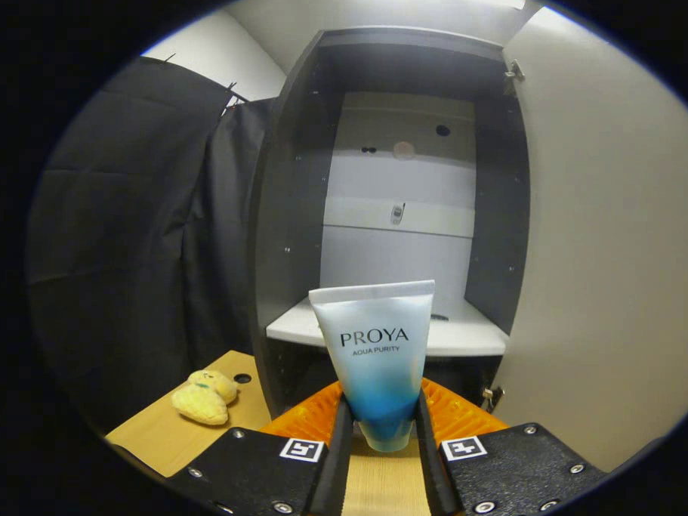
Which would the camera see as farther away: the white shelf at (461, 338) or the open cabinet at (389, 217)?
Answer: open cabinet
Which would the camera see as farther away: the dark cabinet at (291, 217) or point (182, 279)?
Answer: point (182, 279)
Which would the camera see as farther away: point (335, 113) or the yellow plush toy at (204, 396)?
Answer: point (335, 113)
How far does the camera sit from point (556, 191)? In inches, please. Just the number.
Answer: 7
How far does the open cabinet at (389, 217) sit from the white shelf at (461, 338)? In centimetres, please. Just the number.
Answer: 33
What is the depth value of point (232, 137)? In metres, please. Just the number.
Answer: 0.91
